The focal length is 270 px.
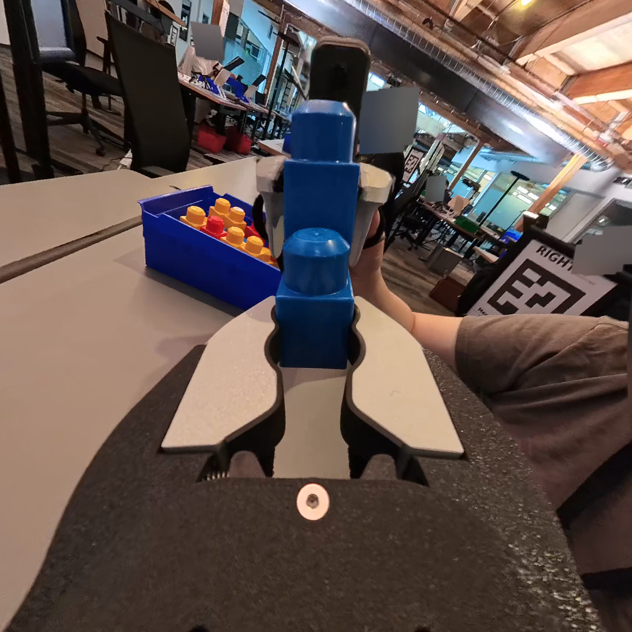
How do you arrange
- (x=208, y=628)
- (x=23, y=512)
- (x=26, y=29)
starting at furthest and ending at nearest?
(x=26, y=29), (x=23, y=512), (x=208, y=628)

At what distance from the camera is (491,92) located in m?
4.477

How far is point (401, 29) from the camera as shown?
164.59 inches

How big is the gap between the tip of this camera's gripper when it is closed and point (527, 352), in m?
0.353

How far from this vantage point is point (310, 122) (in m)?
0.098

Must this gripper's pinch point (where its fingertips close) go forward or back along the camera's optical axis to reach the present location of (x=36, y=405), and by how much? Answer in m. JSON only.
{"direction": "forward", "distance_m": 0.082}

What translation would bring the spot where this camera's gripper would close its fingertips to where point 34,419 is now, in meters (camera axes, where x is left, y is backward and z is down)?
(0.232, -0.075, 0.093)

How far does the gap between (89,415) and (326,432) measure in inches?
9.50

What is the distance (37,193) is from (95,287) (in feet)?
0.867

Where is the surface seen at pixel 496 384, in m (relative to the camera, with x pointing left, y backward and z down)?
(-0.260, -0.381, 0.099)

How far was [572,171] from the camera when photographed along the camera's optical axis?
16.387 ft

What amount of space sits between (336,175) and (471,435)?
0.319 feet

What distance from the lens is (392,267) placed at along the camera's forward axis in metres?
3.504

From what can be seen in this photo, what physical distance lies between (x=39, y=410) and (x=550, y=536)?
33.1 centimetres

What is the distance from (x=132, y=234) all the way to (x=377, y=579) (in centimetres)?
57.5

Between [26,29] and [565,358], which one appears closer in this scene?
[565,358]

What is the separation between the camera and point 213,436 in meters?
0.064

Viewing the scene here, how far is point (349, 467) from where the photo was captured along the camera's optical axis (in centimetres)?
30.8

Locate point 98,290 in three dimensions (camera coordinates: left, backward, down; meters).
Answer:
(0.284, -0.346, -0.033)

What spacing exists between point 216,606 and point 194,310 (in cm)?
39.6

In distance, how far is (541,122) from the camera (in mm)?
4582

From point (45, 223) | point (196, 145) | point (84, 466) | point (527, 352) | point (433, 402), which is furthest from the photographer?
point (196, 145)

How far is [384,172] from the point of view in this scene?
0.155m

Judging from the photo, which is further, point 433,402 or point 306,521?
point 433,402

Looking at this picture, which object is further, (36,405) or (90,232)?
(90,232)

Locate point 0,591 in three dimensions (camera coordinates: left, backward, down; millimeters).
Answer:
(183, -154, 160)

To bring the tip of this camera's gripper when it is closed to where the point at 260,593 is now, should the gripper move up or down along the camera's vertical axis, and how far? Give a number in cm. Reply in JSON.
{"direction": "down", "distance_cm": 4.9}
